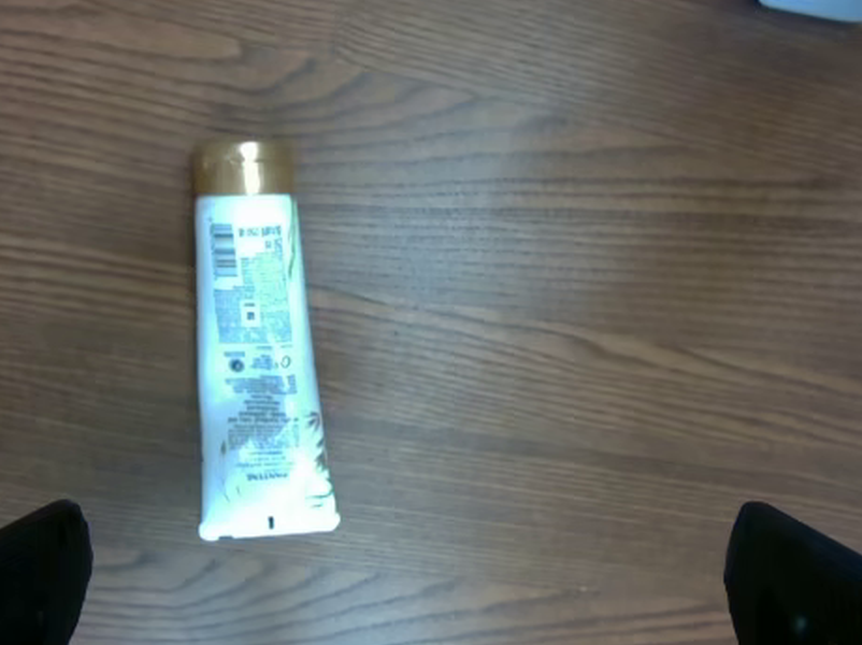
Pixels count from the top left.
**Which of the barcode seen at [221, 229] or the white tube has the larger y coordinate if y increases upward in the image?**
The barcode

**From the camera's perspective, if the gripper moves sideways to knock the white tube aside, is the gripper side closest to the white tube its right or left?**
Left

